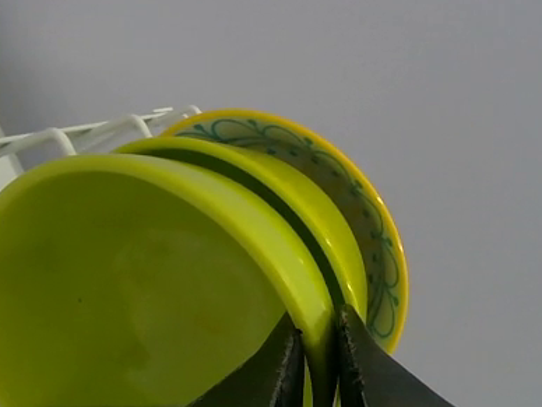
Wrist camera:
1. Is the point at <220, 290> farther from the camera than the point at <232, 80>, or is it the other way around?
the point at <232, 80>
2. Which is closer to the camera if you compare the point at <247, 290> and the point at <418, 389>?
the point at <418, 389>
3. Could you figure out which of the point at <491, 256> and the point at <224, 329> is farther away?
the point at <491, 256>
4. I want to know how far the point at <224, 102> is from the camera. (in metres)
0.434 meters
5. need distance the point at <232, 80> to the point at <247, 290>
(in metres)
0.278 meters
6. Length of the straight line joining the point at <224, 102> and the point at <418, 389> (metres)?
0.375 meters
